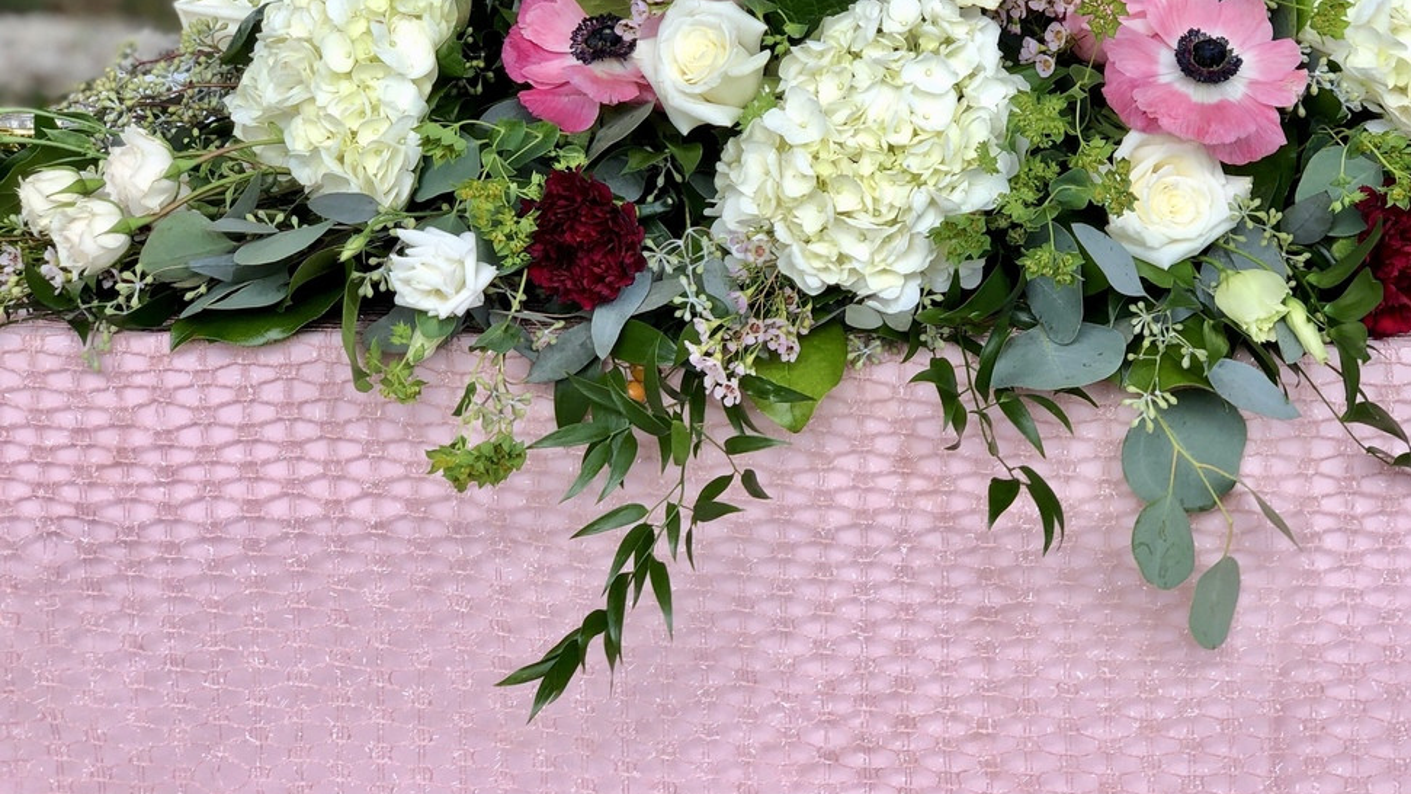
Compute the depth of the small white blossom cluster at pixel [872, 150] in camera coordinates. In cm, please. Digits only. 104
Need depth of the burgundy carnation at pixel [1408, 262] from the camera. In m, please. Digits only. 1.06
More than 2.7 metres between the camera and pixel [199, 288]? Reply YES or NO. NO.
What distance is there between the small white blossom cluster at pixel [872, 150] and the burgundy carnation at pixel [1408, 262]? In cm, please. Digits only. 26
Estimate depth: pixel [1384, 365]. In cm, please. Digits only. 109
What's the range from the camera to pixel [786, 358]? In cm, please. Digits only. 105
